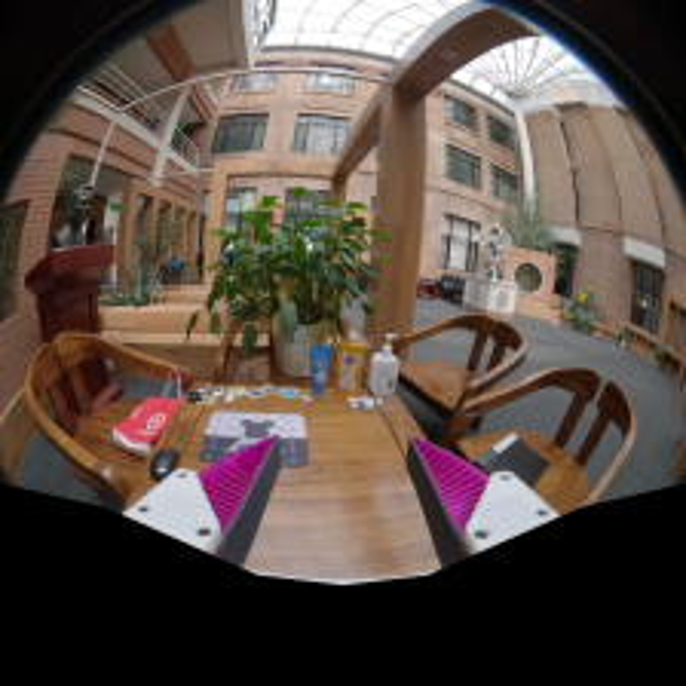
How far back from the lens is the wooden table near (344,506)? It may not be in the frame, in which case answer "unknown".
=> 42.8 centimeters from the camera.
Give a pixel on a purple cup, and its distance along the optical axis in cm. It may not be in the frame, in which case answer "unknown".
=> unknown
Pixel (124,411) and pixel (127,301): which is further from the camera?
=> Probably pixel (127,301).
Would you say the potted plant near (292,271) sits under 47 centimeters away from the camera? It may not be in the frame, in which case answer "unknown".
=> Nope.
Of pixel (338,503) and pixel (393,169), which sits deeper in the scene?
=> Pixel (393,169) is further.
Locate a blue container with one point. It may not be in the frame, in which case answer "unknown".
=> (320,362)
